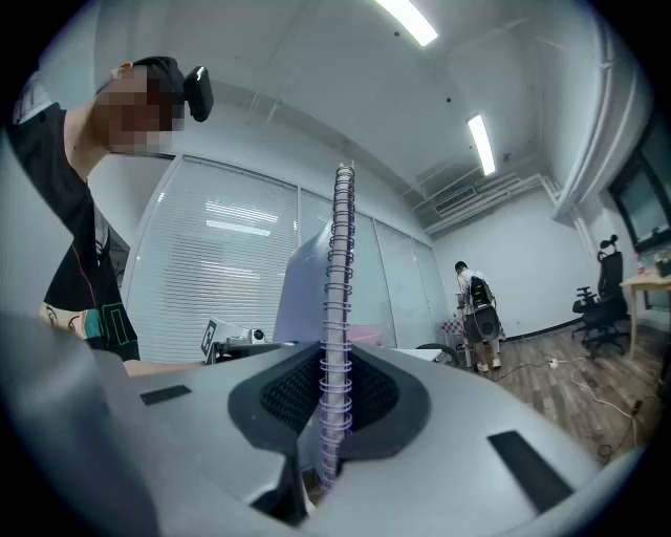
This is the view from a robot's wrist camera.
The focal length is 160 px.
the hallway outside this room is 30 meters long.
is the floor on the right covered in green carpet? no, the floor there looks like wood planks.
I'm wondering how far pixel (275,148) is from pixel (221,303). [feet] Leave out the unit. 5.3
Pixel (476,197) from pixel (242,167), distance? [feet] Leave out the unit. 12.2
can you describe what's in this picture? a fisheye view from a gripper shows a spiral-bound item held upright in front, someone leaning in on the left with a blurred face, and a white room with glass partitions, a black office chair and another person in the background.
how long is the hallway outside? it's 30 meters long.
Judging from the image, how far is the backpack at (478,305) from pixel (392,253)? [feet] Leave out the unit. 4.8
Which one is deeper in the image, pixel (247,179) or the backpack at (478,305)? backpack at (478,305)
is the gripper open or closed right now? it's closed on a spiral-bound item.
